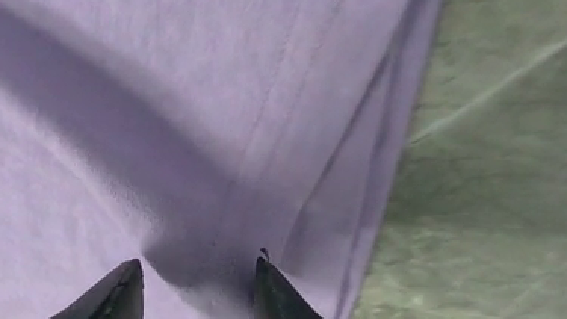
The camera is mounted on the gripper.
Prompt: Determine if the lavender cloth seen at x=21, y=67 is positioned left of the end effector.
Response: Yep.

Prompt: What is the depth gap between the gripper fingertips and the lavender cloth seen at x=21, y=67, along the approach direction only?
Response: 50 millimeters.

